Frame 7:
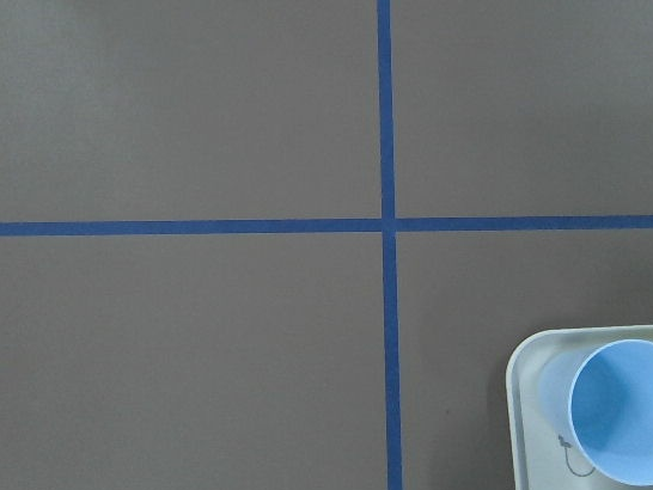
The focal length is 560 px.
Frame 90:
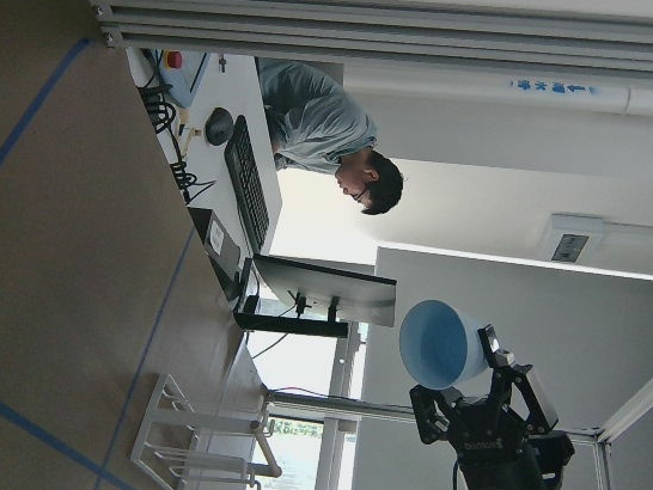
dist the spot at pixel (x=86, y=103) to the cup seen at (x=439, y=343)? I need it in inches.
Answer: 18.3
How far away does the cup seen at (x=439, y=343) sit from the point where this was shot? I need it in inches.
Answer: 23.4
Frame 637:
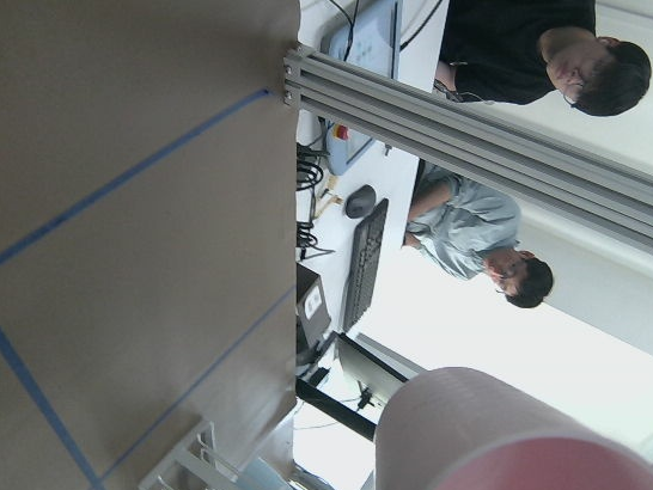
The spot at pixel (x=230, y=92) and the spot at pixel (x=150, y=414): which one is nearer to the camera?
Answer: spot at pixel (x=230, y=92)
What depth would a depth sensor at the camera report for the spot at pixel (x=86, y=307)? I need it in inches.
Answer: 21.0
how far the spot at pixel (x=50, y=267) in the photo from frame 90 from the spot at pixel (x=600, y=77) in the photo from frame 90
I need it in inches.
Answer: 23.6
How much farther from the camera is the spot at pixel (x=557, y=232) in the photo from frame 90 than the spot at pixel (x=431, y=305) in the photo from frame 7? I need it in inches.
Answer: 88.0
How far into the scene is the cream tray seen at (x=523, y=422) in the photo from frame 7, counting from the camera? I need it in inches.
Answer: 14.9
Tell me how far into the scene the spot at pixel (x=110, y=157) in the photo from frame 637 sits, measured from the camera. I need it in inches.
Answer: 18.7
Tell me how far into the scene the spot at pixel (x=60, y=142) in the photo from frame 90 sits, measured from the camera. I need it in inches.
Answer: 22.9
